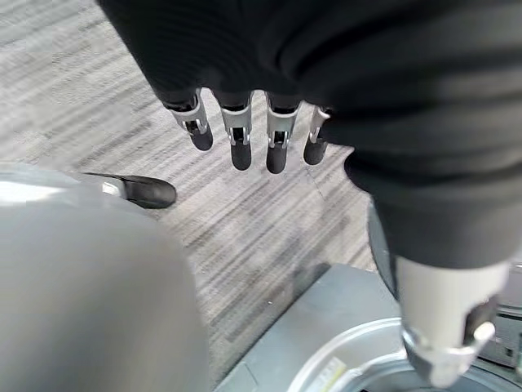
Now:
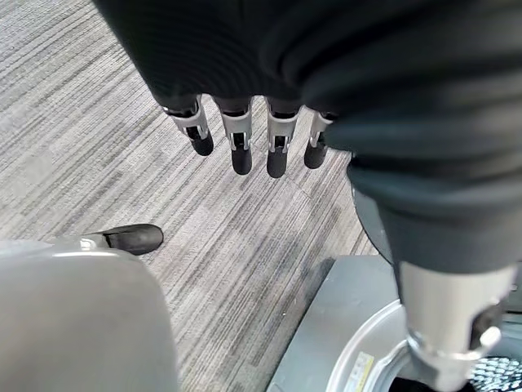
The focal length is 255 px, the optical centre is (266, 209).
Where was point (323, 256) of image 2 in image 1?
[320, 260]
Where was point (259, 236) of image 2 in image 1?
[266, 223]
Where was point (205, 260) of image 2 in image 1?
[209, 231]
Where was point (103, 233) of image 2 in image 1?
[121, 178]
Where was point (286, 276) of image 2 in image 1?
[281, 268]
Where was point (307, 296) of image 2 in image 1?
[294, 292]
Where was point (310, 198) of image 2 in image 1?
[324, 200]
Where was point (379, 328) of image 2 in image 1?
[358, 341]
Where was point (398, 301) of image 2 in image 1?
[384, 322]
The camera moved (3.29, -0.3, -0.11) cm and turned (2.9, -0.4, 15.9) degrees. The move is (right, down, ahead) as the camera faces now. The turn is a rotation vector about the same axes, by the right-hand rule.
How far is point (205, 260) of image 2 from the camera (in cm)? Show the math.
In image 1: (209, 231)
Lens distortion: small
With the camera's turn undone = (209, 231) rotated by (-2.9, 0.4, -15.9) degrees = (220, 259)
Parallax in x = 220 - 205 = 15 px
Pixels from centre = 220 - 266 = -46 px
Depth = (focal length · move right - pixels from centre · move ahead) / parallax = (255 · 3.29 - (-46) · (-0.11)) / 15 = (838.95 - 5.06) / 15 = 833.89 / 15 = 55.6 cm
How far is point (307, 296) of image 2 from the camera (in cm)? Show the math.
In image 1: (294, 292)
Lens distortion: small
With the camera's turn undone = (294, 292) rotated by (-2.9, 0.4, -15.9) degrees = (320, 295)
Parallax in x = 320 - 307 = 13 px
Pixels from centre = 320 - 266 = 54 px
Depth = (focal length · move right - pixels from centre · move ahead) / parallax = (255 · 3.29 - 54 · (-0.11)) / 13 = (838.95 - (-5.94)) / 13 = 844.89 / 13 = 65.0 cm
